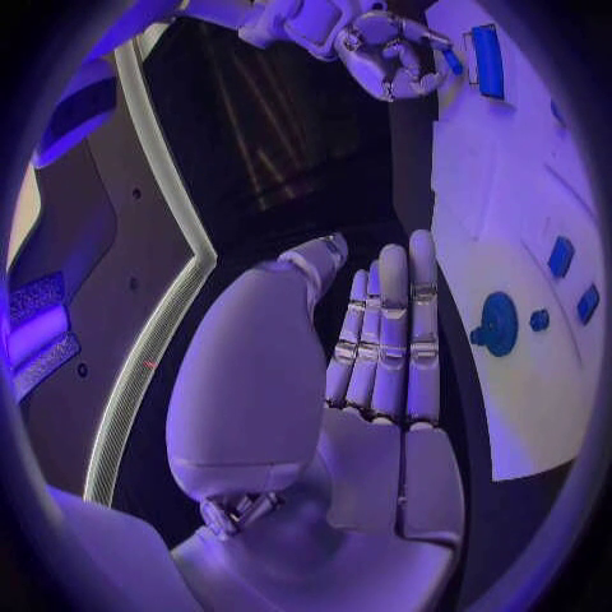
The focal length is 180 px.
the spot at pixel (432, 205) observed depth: 27.7 centimetres.
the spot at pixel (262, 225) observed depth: 135.6 centimetres.
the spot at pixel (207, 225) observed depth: 142.9 centimetres.
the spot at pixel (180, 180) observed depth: 110.6 centimetres.
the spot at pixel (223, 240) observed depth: 151.7 centimetres.
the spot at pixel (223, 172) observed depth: 109.7 centimetres.
